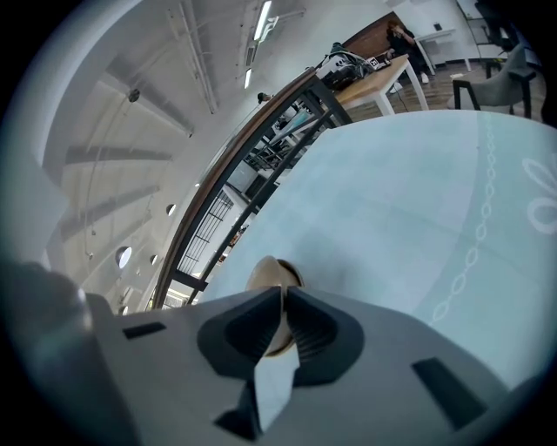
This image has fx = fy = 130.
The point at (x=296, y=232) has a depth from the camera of 27.0 cm.
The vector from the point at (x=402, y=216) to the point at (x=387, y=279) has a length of 7.7 cm.
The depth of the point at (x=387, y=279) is 11.1 cm.
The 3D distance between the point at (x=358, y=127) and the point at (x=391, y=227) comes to 33.1 cm.
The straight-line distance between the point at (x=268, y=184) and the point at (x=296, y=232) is 40.0 cm.
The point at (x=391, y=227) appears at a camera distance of 13.4 cm.
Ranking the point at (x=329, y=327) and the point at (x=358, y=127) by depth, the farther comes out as the point at (x=358, y=127).
